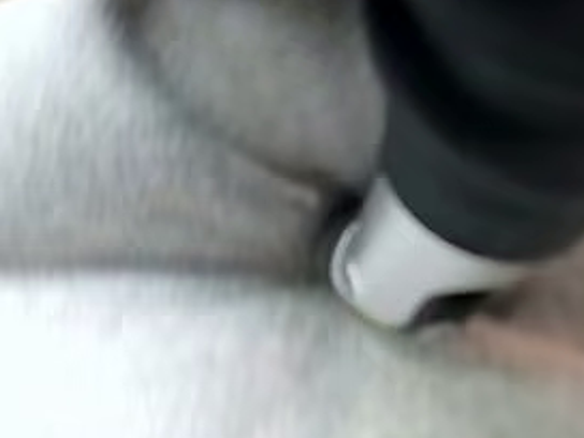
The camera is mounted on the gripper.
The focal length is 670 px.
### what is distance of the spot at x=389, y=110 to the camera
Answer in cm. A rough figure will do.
About 8 cm.

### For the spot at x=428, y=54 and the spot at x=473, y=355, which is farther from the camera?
It would be the spot at x=473, y=355.

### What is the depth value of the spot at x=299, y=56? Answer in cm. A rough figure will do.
Around 10 cm.

